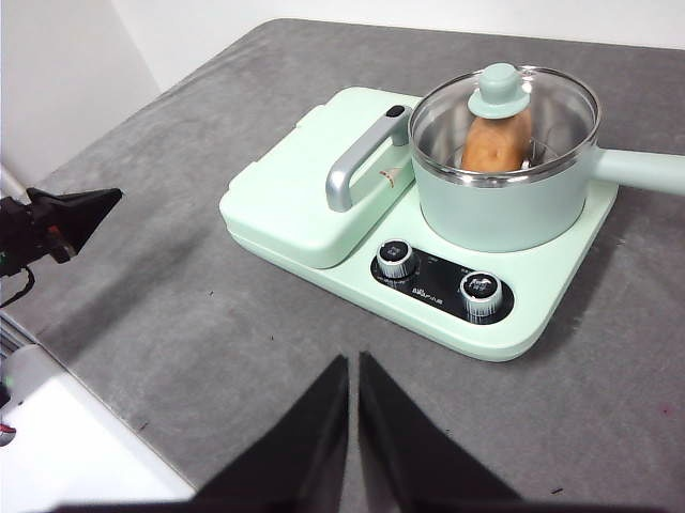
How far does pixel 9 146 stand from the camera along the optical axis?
132.5 cm

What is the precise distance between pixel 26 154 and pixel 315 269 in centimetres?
129.2

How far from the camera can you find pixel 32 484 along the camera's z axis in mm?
444

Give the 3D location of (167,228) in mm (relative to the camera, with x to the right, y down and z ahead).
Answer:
(-250, -37, 659)

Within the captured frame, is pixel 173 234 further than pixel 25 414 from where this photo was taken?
Yes

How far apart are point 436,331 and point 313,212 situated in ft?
0.554

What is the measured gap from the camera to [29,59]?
1292 millimetres

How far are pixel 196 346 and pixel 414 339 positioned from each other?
0.755ft

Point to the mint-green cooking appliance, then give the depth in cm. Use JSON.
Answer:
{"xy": [320, 215], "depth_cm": 47.0}

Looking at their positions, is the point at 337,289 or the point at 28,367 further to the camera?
the point at 28,367

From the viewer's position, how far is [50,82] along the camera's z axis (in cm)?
135.7

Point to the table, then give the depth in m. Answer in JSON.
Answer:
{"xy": [162, 310], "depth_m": 0.557}

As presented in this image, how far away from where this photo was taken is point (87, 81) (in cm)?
143.5

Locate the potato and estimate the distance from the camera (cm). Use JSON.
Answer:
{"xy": [493, 144], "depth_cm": 40.9}

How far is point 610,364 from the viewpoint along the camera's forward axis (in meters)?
0.402

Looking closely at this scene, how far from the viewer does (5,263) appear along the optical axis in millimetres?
453

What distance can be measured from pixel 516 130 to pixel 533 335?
171 millimetres

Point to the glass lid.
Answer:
[504,108]

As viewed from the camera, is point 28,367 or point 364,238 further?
point 28,367

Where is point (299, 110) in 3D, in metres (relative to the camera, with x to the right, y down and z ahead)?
(-0.085, -0.237, 0.790)

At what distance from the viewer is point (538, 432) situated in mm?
379
